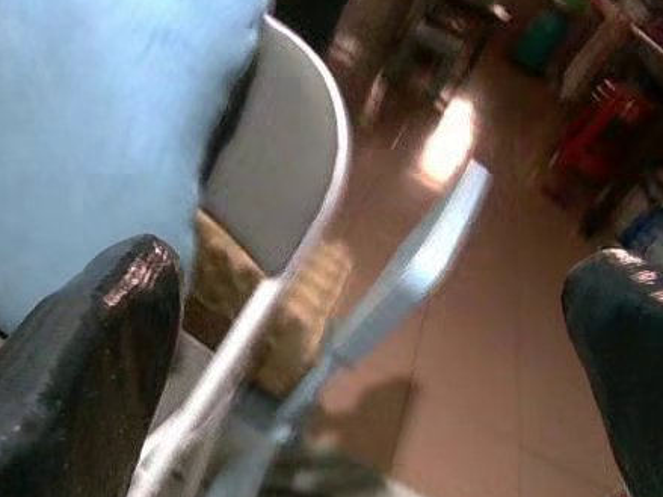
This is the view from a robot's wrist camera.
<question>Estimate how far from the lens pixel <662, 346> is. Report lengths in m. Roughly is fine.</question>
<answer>0.08 m.</answer>
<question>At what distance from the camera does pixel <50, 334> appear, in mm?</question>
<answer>70 mm.</answer>
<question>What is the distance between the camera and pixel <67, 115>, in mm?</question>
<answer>520 mm.</answer>
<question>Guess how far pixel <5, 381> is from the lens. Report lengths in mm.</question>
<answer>65 mm.</answer>
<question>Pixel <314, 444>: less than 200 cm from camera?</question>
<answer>Yes.</answer>
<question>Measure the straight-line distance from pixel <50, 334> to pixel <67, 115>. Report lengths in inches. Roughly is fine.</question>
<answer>20 in.</answer>
